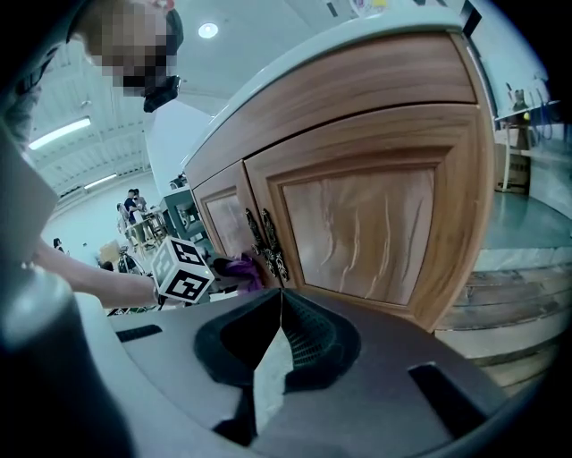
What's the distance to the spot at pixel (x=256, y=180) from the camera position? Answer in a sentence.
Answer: The image puts the spot at pixel (x=256, y=180) at a depth of 19.2 centimeters.
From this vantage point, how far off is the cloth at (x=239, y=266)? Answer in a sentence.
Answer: The range from the camera to the cloth at (x=239, y=266) is 28.2 centimeters.
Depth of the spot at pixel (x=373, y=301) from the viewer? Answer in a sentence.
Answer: The depth of the spot at pixel (x=373, y=301) is 16.4 centimeters.
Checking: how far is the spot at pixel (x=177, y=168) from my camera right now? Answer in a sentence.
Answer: The range from the camera to the spot at pixel (x=177, y=168) is 249.5 centimeters.
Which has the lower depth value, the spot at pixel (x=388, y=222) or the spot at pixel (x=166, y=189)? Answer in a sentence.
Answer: From the camera's viewpoint, the closer of the spot at pixel (x=388, y=222) and the spot at pixel (x=166, y=189) is the spot at pixel (x=388, y=222).
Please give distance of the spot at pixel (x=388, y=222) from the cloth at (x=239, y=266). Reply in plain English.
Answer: Straight-line distance, the spot at pixel (x=388, y=222) to the cloth at (x=239, y=266): 27.9 centimeters.
